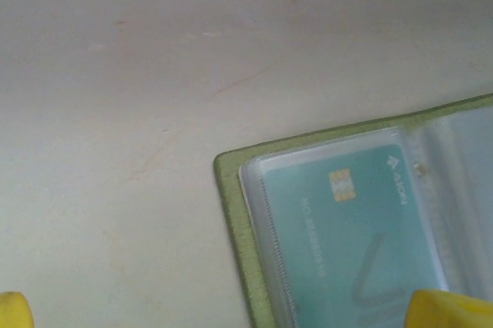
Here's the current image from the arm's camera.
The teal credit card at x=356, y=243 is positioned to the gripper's right.
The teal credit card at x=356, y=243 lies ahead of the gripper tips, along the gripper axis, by 0.04 metres.
